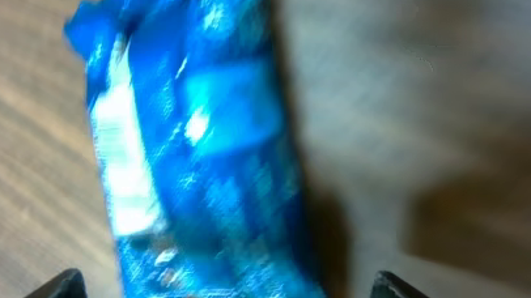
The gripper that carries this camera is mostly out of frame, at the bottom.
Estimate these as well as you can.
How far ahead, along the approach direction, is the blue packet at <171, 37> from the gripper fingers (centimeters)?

Estimated 1.8 centimeters.

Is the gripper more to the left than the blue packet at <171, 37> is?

no

